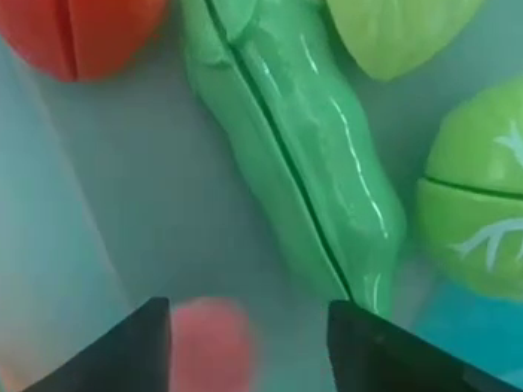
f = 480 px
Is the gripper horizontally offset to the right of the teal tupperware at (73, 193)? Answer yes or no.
yes
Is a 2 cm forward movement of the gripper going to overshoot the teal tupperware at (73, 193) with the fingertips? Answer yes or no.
no
